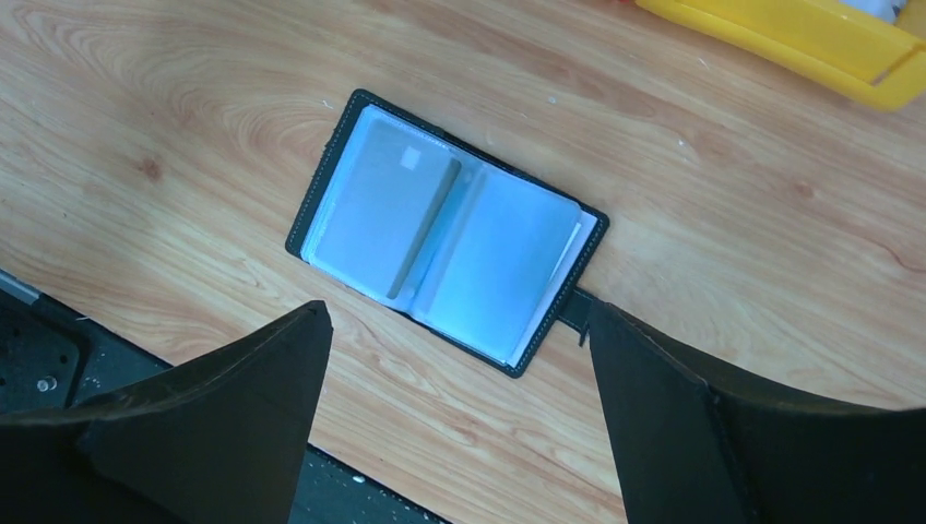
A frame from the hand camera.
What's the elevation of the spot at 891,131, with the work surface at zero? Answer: 0 mm
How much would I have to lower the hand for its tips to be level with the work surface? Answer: 117 mm
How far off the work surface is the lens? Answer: 259 mm
